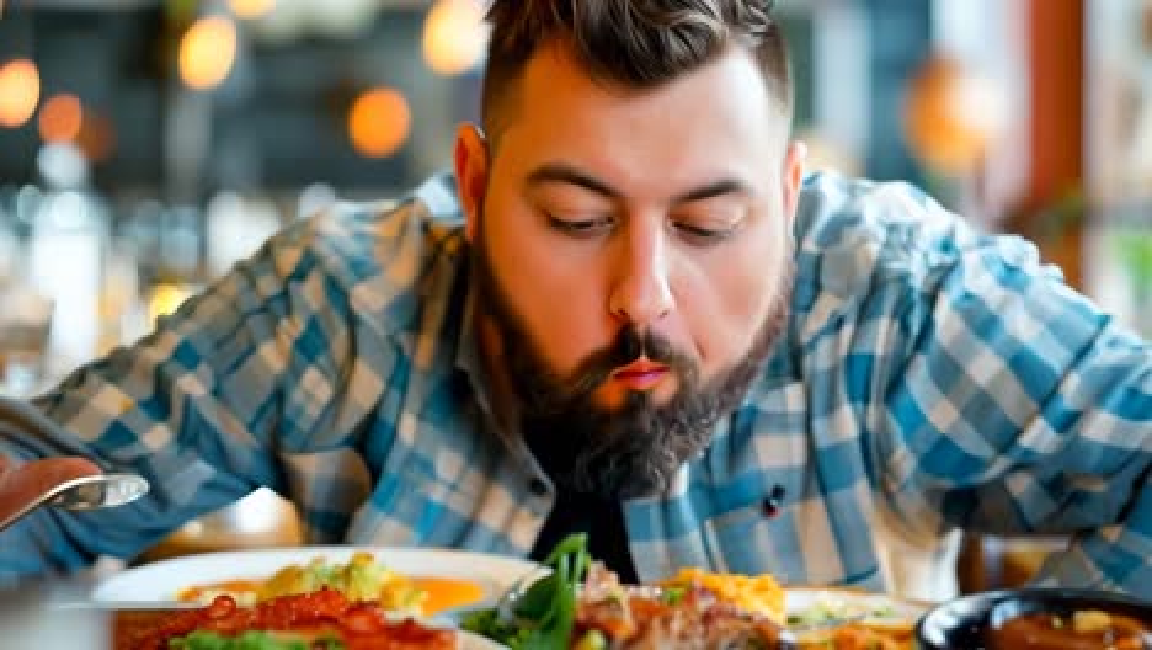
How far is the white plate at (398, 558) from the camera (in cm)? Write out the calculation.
Endpoints: (112, 575), (527, 572)
True size ≈ 20.7 cm
Size in the image = √((527 − 112)² + (575 − 572)²) = 415 px
Focal length ≈ 2620 px
Depth = focal length × true size / size in the image = 2620 × 20.7 / 415 = 130.7 cm
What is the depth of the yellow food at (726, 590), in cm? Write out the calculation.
Endpoints: (661, 583), (785, 623)
True size ≈ 5.8 cm
Size in the image = √((785 − 661)² + (623 − 583)²) = 130 px
Depth = focal length × true size / size in the image = 2620 × 5.8 / 130 = 116.9 cm
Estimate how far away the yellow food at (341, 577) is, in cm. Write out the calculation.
Endpoints: (190, 586), (478, 600)
True size ≈ 13.8 cm
Size in the image = √((478 − 190)² + (600 − 586)²) = 288 px
Depth = focal length × true size / size in the image = 2620 × 13.8 / 288 = 125.5 cm
